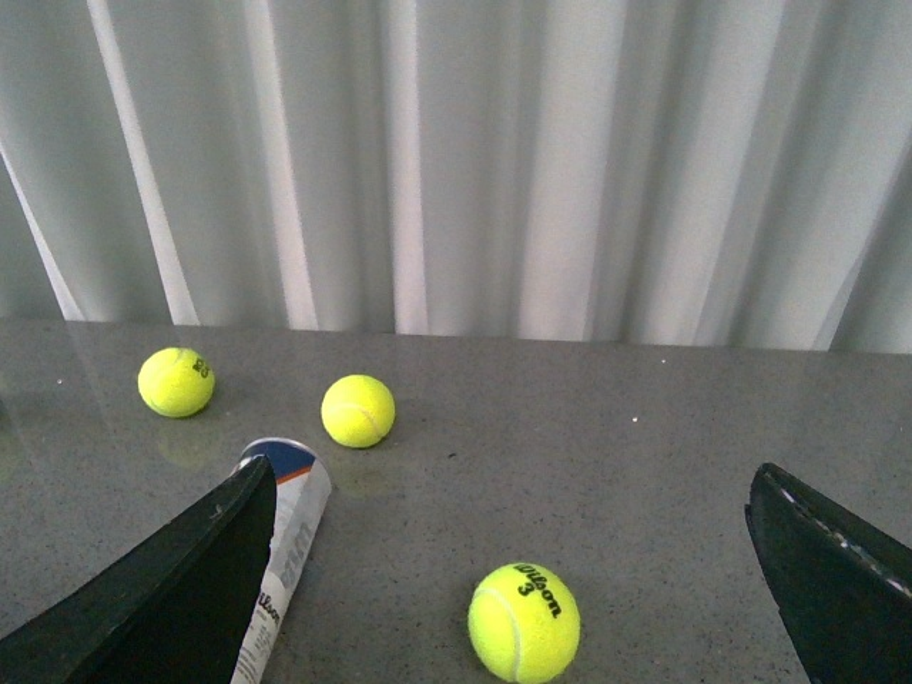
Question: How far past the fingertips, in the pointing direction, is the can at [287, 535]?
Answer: 19.0cm.

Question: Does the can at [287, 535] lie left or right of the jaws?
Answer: Left.

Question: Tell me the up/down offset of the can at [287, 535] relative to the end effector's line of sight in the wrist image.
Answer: Down 22.9cm.

